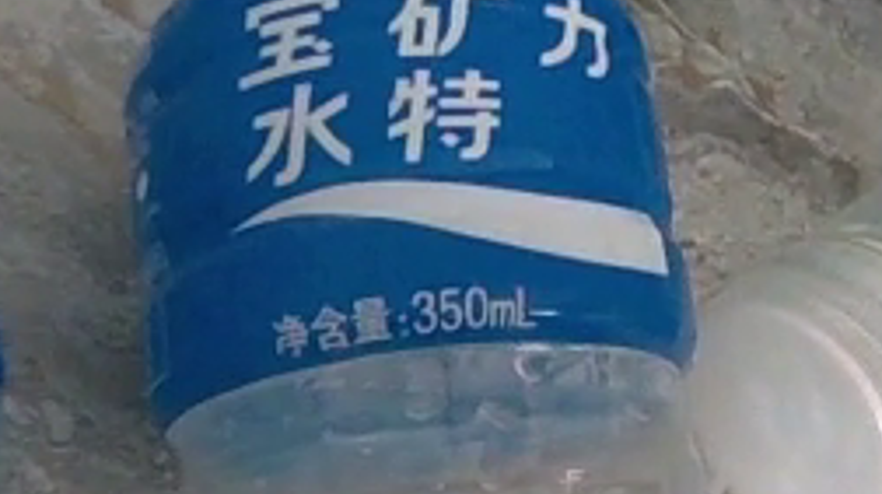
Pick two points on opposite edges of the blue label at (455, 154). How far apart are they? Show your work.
True size ≈ 5.7 cm
Edges: (138, 192), (656, 131)
Size in pixels = sqrt((656 - 138)^2 + (192 - 131)^2) = 522 px
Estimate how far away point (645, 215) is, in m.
0.146
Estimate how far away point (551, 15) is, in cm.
14.4
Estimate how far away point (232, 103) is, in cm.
14.1
